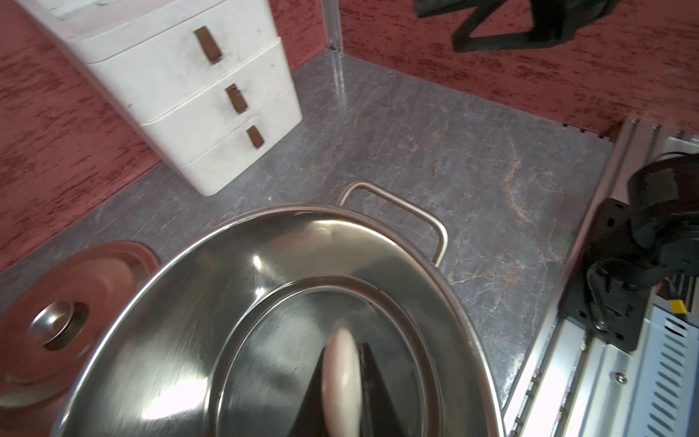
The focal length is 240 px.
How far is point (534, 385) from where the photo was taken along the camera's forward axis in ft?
0.89

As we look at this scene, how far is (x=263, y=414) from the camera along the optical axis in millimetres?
277

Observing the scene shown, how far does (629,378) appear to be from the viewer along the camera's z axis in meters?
0.26

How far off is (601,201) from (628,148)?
0.451 ft

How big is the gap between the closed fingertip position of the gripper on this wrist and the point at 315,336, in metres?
0.24

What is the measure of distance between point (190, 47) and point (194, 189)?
0.781 feet

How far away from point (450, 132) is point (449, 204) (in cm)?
16.9

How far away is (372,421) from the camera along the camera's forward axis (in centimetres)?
6.0

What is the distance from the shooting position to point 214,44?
352 mm

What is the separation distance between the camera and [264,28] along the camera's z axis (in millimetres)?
408

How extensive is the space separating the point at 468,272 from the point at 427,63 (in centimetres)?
53.9

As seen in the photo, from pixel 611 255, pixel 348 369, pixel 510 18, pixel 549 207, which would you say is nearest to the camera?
pixel 348 369

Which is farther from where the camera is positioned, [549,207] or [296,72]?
[296,72]

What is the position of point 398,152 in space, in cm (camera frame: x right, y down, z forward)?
(9.9, -11.6, 47.7)

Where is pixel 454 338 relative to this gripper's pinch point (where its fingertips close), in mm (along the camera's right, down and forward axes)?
(75, 29, 75)

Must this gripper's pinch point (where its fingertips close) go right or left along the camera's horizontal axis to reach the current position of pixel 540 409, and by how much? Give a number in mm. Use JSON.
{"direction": "right", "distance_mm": 203}

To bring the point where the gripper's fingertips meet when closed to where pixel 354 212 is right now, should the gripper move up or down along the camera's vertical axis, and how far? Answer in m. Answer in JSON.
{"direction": "up", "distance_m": 0.054}

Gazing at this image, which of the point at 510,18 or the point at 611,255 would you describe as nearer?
the point at 611,255

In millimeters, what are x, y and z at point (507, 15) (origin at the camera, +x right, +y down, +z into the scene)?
(311, -364, 474)

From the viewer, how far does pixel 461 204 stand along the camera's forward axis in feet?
1.31

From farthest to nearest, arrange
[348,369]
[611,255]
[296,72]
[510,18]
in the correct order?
1. [296,72]
2. [510,18]
3. [611,255]
4. [348,369]

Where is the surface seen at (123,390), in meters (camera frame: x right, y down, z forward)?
(-0.164, 0.119, 0.179)

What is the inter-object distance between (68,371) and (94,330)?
0.05 metres

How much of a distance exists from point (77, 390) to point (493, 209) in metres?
0.48

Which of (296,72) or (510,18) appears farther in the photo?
(296,72)

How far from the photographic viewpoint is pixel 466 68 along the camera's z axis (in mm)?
586

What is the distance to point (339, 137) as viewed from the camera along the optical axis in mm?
520
